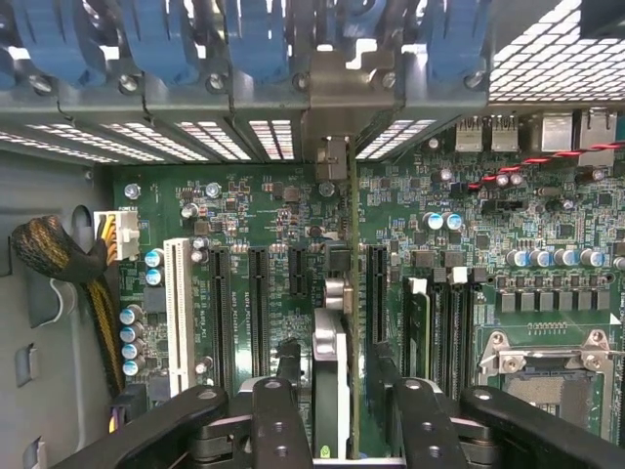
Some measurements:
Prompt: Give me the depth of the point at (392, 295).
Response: around 8.1 in

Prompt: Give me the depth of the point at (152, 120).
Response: around 3.9 in

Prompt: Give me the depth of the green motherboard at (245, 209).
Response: around 7.9 in

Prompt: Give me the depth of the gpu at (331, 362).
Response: around 5.2 in

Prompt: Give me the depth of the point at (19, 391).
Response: around 5.6 in

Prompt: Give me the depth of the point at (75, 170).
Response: around 6.9 in

